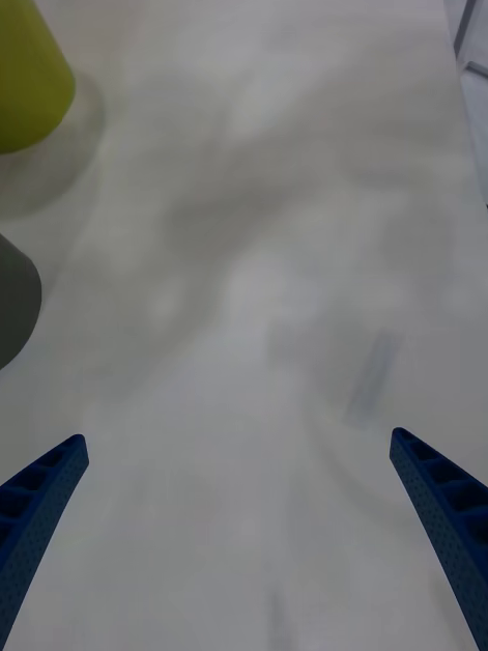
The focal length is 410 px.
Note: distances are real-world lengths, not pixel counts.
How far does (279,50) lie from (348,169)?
0.192 metres

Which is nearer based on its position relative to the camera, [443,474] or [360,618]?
[443,474]

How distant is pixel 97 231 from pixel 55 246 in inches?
2.04

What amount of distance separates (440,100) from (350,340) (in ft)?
0.885

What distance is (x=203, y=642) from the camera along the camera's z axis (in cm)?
29.2

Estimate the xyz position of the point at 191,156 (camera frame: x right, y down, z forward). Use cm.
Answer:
(-5.8, -18.5, 44.3)

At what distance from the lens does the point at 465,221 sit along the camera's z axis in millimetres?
360

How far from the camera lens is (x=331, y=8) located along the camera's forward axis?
0.480 meters

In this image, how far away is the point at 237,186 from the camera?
1.371 ft

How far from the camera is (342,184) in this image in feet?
1.301

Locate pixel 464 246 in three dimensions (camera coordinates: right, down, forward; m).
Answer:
(0.192, -0.069, 0.352)

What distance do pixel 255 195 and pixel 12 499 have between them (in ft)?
1.165

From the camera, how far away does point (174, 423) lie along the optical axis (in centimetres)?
35.2

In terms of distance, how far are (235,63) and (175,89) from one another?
3.02 inches

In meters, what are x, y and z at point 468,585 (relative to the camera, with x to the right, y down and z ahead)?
(0.051, 0.059, 0.091)

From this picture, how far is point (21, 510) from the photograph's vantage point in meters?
0.113

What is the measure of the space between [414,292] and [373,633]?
256mm

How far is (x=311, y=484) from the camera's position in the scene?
1.038ft

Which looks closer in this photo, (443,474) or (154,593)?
(443,474)

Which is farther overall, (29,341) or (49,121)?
(49,121)

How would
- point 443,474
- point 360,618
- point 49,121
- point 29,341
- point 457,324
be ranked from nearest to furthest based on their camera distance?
point 443,474
point 360,618
point 457,324
point 29,341
point 49,121

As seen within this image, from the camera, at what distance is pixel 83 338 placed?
0.399 metres

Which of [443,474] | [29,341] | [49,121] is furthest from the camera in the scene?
[49,121]
